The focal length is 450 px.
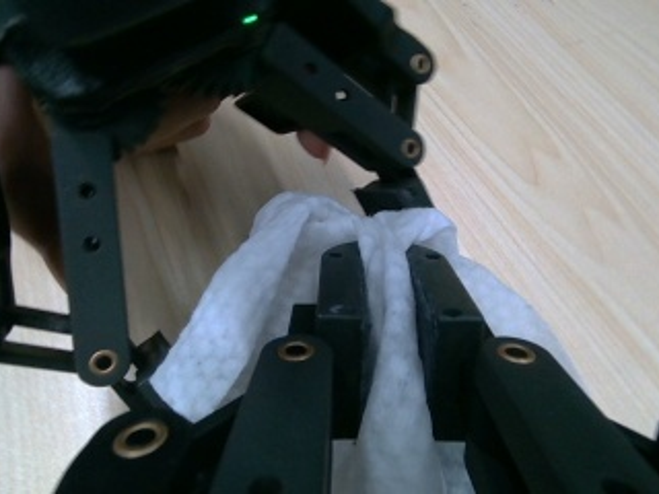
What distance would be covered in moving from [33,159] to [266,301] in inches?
2.29

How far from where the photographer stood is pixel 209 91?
105 mm

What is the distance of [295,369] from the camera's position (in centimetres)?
6.3

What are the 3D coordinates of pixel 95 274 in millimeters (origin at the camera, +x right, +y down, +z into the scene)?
(-44, 5, 84)

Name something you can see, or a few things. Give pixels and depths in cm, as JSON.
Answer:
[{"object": "white wet wipe", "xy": [239, 299], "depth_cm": 7.3}]

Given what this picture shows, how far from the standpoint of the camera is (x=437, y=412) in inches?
2.86

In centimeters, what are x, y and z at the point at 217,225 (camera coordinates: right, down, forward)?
(-4.1, -0.8, 16.4)

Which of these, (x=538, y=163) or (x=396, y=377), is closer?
(x=396, y=377)

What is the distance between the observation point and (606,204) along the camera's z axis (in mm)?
190

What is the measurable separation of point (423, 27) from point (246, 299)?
227 mm

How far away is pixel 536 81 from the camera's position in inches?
9.13

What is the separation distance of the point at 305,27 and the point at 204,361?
83 mm

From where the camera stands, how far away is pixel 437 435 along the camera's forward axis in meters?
0.073

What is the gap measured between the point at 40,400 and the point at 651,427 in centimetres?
18.6

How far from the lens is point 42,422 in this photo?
0.124m

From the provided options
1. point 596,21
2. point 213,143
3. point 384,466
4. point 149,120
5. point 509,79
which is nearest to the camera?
point 384,466

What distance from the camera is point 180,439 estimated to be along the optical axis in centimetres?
5.4

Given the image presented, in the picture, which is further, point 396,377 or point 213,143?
point 213,143
